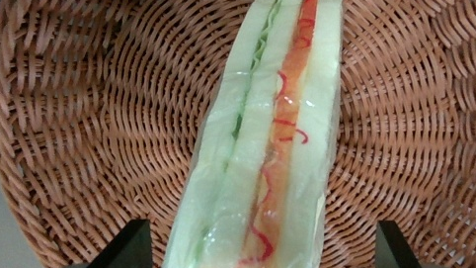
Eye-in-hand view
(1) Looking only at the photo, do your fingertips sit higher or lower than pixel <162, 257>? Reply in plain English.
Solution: The fingertips are higher in the photo.
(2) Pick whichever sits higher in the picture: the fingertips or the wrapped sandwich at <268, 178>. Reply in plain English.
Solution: The wrapped sandwich at <268, 178> is higher in the picture.
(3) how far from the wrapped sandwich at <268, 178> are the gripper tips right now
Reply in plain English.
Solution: Close to 3.8 centimeters.
